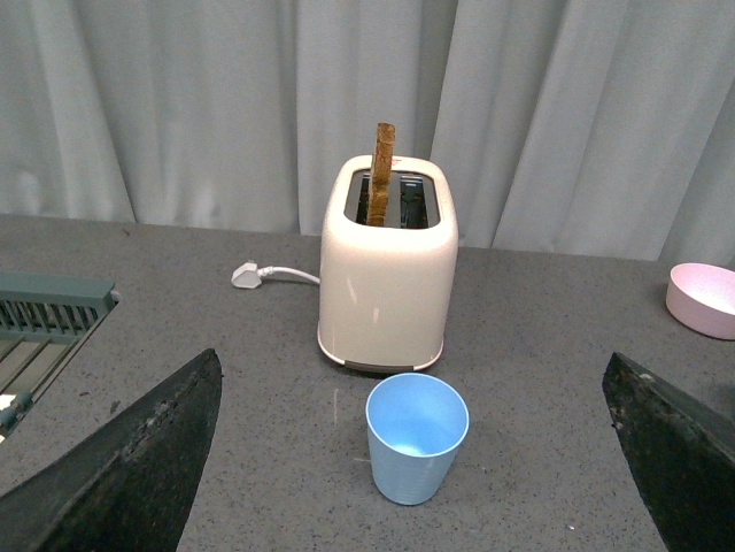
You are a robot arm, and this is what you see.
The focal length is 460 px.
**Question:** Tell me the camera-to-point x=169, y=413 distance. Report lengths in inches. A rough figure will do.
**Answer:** About 3 inches.

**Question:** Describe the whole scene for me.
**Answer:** A cream-coloured toaster with a brown slice sticking out of it stands on a dark grey speckled surface, with a light blue cup in front of it. A grey-green rack is partly in view on the left, and part of a pink object shows on the right. Light grey curtains hang behind, and two dark gripper fingers reach in from the lower corners.

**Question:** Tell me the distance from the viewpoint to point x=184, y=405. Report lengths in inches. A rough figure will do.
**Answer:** That's 3 inches.

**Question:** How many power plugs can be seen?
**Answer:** One

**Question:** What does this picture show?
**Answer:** It shows a robot gripper's view of a cream toaster and a light blue cup on a grey surface in front of curtains.

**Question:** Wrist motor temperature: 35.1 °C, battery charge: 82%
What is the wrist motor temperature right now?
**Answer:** The wrist motor temperature is 35.1 °C.

